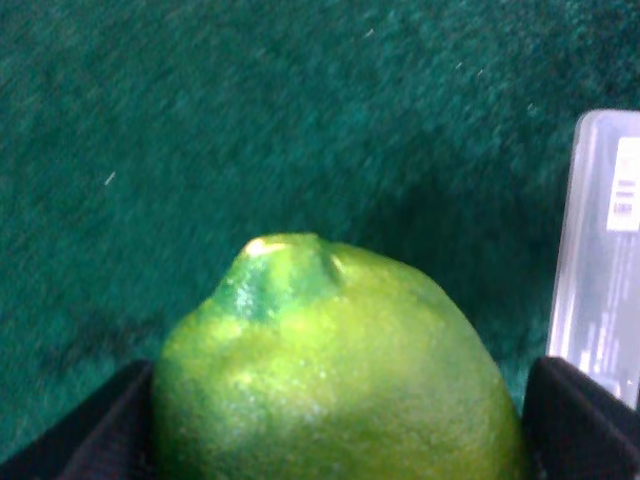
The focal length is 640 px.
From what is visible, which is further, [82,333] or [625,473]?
[82,333]

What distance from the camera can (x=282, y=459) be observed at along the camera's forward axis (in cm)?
8.6

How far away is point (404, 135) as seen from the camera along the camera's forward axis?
245 mm

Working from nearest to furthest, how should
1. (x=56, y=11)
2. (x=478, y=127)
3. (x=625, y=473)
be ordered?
(x=625, y=473), (x=56, y=11), (x=478, y=127)

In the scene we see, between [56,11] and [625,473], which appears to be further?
[56,11]

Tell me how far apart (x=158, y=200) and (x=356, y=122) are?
80mm

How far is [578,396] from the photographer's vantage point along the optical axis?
9.5 cm

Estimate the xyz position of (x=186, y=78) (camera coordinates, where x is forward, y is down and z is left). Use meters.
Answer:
(0.233, -0.058, 0.048)

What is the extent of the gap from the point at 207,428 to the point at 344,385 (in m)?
0.020

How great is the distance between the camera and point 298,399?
0.087 metres

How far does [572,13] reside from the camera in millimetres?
245

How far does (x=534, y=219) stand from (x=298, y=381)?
192 mm

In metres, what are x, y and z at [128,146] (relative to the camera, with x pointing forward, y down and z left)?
(0.234, -0.034, 0.070)

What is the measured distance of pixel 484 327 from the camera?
10.28 inches

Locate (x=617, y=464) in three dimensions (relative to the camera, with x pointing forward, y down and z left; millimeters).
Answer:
(80, 28, -37)

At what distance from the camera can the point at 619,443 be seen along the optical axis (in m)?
0.081

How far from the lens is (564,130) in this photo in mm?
252

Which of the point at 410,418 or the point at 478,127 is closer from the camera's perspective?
the point at 410,418

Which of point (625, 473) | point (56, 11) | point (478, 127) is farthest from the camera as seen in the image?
point (478, 127)

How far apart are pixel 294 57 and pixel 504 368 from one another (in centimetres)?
15.8

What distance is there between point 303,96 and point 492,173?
3.12 inches

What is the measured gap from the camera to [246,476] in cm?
8.7

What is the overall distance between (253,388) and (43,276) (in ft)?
0.580
